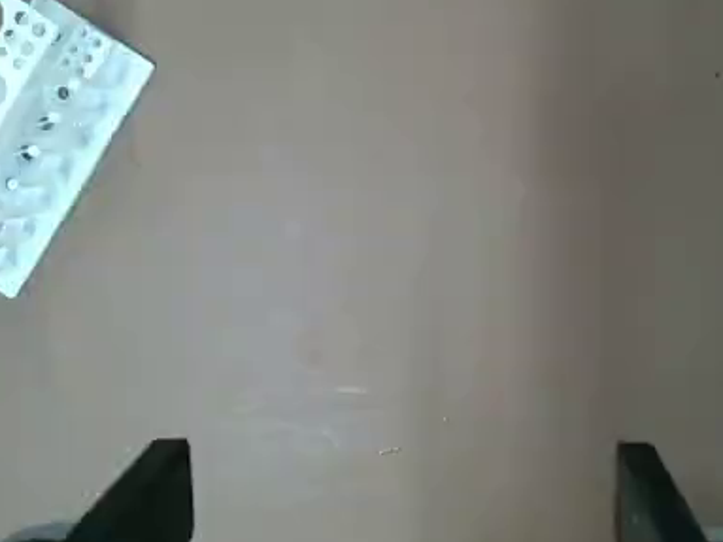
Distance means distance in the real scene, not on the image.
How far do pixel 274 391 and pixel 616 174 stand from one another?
322 millimetres

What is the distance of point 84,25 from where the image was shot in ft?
1.817

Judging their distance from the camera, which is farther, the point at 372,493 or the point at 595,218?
the point at 372,493

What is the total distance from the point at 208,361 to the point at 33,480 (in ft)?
0.597

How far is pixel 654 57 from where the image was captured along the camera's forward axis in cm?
52.4

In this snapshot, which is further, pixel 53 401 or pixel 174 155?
pixel 53 401

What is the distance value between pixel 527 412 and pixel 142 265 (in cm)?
32.9

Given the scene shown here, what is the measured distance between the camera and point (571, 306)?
57.0 cm

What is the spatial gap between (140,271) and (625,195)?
0.386 m

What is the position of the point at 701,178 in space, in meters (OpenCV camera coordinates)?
(0.263, -0.071, 0.538)

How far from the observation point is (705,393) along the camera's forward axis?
0.571 m

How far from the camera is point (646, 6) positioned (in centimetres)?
51.8

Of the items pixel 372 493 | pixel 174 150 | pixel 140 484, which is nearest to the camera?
pixel 140 484

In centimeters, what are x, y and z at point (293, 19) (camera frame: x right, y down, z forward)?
(-5.1, -19.0, 55.1)

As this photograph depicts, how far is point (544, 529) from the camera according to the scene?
609 mm

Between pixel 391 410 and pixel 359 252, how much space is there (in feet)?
0.434

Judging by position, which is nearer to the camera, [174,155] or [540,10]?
[540,10]

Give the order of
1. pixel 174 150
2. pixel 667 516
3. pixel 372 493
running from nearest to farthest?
pixel 667 516
pixel 174 150
pixel 372 493

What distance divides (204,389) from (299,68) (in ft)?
0.878

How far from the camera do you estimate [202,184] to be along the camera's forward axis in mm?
584

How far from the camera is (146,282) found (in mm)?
605

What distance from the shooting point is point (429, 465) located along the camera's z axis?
23.98 inches

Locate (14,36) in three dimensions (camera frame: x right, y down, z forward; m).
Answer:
(-0.219, -0.149, 0.480)
